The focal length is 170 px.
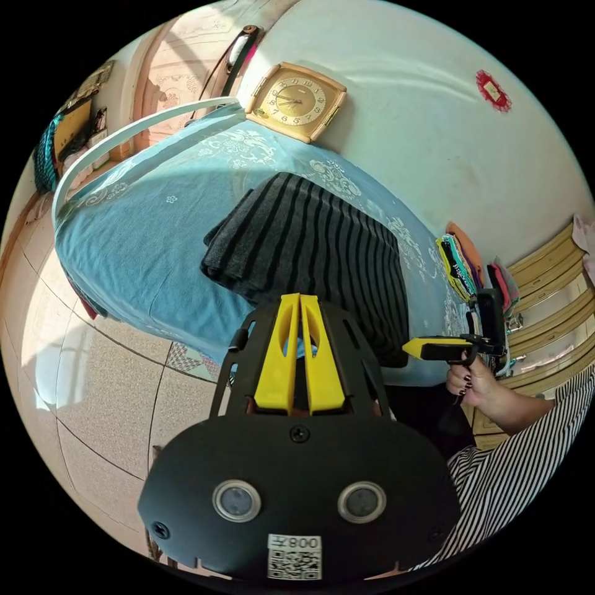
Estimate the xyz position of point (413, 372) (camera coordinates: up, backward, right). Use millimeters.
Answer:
(-230, -483, 380)

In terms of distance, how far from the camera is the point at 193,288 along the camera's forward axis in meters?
0.27

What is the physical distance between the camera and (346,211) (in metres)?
0.41

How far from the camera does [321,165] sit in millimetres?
670

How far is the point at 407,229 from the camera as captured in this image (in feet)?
2.83

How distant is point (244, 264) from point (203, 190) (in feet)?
1.01

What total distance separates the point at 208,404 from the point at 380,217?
4.109ft

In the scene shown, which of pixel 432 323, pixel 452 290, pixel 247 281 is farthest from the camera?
pixel 452 290

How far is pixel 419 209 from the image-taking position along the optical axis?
104.1 cm

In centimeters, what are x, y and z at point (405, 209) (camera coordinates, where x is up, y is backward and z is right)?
(65.6, -98.5, 73.9)

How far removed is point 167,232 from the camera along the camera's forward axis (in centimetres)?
27.6

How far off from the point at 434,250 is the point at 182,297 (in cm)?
147.2

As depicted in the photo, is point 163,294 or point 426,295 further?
point 426,295

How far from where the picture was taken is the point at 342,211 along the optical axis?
1.327 feet

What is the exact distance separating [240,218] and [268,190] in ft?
0.37

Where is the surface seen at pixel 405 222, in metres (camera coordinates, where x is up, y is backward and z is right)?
(0.495, -0.886, 0.651)

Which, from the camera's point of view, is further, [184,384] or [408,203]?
[408,203]

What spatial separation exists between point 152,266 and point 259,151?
1.971 feet

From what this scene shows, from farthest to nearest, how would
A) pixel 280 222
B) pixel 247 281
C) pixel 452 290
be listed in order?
pixel 452 290 > pixel 280 222 > pixel 247 281

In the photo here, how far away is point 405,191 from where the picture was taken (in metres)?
0.96

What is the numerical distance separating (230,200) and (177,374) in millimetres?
826

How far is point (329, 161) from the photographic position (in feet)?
2.40

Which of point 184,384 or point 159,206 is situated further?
point 184,384
